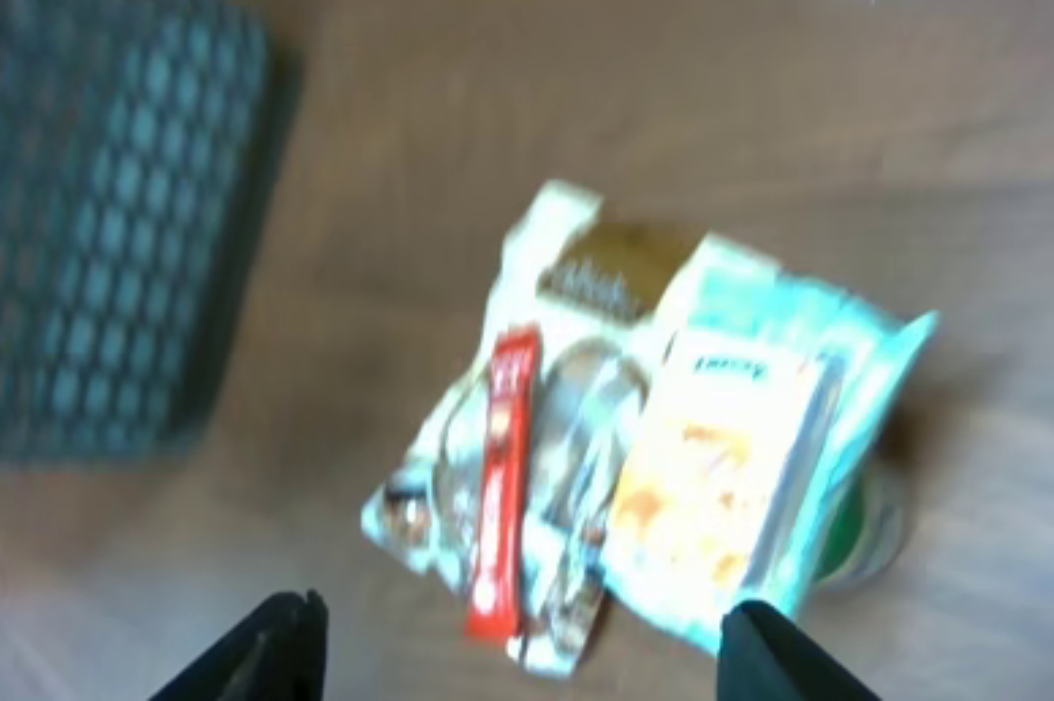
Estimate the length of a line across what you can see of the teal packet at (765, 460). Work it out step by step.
True span: about 13.1 cm
Edge pixels: (712, 653), (816, 281)
Span in pixels = sqrt((816 - 712)^2 + (653 - 281)^2) = 386 px
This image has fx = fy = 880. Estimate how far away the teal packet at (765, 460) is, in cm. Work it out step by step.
Depth = focal length * true span / span in pixels = 880 * 13.1 / 386 = 29.9 cm
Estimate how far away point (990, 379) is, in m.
0.35
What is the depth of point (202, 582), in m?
0.64
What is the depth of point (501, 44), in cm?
56.9
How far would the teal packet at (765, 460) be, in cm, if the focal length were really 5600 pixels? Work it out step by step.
Depth = focal length * true span / span in pixels = 5600 * 13.1 / 386 = 190.1 cm
